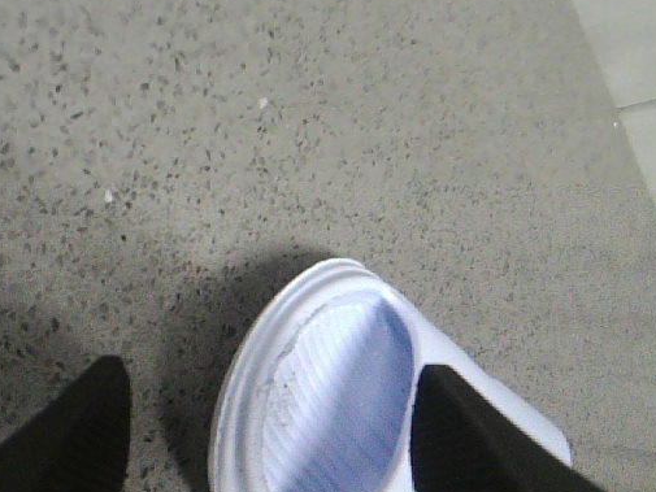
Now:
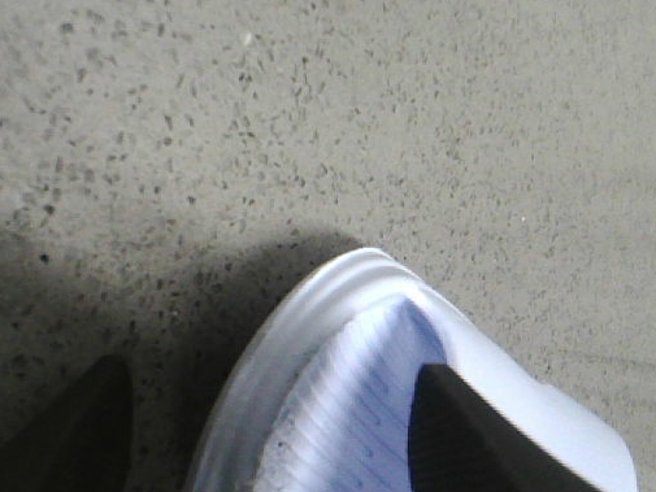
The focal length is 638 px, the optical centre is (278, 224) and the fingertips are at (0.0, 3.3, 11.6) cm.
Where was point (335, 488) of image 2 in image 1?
[329, 437]
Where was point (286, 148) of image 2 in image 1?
[290, 183]
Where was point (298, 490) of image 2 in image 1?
[298, 435]
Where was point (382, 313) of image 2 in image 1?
[361, 304]
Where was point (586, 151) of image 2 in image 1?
[540, 216]
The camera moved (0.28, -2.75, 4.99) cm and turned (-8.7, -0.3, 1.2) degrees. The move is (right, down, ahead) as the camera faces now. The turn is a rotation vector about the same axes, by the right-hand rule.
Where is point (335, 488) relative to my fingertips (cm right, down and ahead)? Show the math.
In image 1: (329, 437)
Lens distortion: small
Corrected for the turn = (329, 437) rotated by (8.7, 0.3, -1.2) degrees = (334, 333)
Shift in y = 333 − 488 = -155 px
Pixels from centre = 333 − 224 = 109 px
Depth = (focal length × move down − pixels from centre × move ahead) / shift = (638 × (-2.75) − 109 × 4.99) / (-155) = (-1754.5 − 543.91) / (-155) = -2298.41 / (-155) = 14.8 cm
Right of the camera = (x − centre x) × depth / focal length = (335 − 278) × 14.8 / 638 = 1.3 cm
Down from the camera = (y − centre y) × depth / focal length = (488 − 224) × 14.8 / 638 = 6.1 cm
From the fingertips = (right, down, depth) − fingertips = (1.3, 6.1, 14.8) − (0.0, 3.3, 11.6) = (1.3, 2.8, 3.2) cm
Would the fingertips close on that exact spot? no
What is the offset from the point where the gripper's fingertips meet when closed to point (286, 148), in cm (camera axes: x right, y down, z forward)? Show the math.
In image 1: (290, 183)
Lens distortion: small
Corrected for the turn = (290, 183) rotated by (8.7, 0.3, -1.2) degrees = (292, 84)
Shift in y = 84 − 148 = -64 px
Pixels from centre = 84 − 224 = -140 px
Depth = (focal length × move down − pixels from centre × move ahead) / shift = (638 × (-2.75) − (-140) × 4.99) / (-64) = (-1754.5 − (-698.6)) / (-64) = -1055.9 / (-64) = 16.5 cm
Right of the camera = (x − centre x) × depth / focal length = (286 − 278) × 16.5 / 638 = 0.2 cm
Down from the camera = (y − centre y) × depth / focal length = (148 − 224) × 16.5 / 638 = -2.0 cm
From the fingertips = (right, down, depth) − fingertips = (0.2, -2.0, 16.5) − (0.0, 3.3, 11.6) = (0.2, -5.3, 4.9) cm
Would the fingertips close on that exact spot? no
